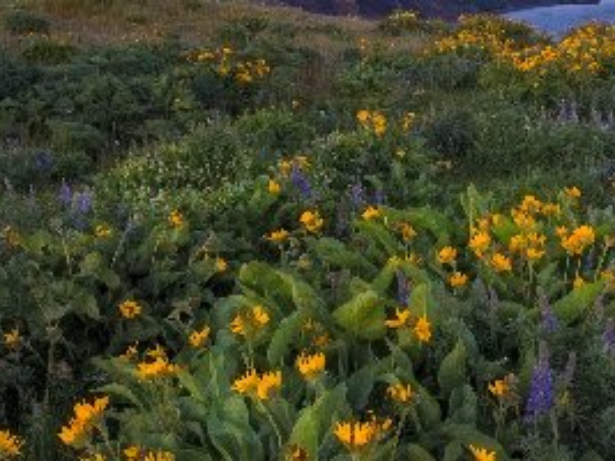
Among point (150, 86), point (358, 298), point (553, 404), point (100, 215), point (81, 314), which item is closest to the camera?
point (553, 404)

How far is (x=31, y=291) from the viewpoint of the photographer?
153 inches

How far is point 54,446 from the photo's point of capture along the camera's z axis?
136 inches

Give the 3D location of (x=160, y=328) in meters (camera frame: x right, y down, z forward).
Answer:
(-0.54, 0.36, 3.95)

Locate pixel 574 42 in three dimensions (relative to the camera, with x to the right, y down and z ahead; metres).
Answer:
(3.06, -2.16, 11.79)

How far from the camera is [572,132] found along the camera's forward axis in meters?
7.35

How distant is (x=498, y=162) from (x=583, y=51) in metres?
4.00

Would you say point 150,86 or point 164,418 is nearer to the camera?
point 164,418

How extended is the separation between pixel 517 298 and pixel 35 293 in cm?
172

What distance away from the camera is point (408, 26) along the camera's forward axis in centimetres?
2123

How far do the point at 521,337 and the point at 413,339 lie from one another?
0.36 metres

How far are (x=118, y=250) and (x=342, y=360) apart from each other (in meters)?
1.39

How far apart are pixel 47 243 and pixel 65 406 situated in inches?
34.8

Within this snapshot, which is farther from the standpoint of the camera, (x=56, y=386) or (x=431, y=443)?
(x=56, y=386)

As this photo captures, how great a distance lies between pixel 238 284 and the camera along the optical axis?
3934mm

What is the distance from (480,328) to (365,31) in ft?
59.7

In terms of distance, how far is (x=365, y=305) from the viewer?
3332 millimetres

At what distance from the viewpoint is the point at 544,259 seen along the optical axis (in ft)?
13.3

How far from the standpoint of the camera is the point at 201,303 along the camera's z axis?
169 inches

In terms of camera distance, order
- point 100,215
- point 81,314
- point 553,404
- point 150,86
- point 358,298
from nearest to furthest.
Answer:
point 553,404
point 358,298
point 81,314
point 100,215
point 150,86

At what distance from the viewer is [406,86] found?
10.9 metres

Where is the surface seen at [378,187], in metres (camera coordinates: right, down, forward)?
(0.38, -0.23, 5.60)
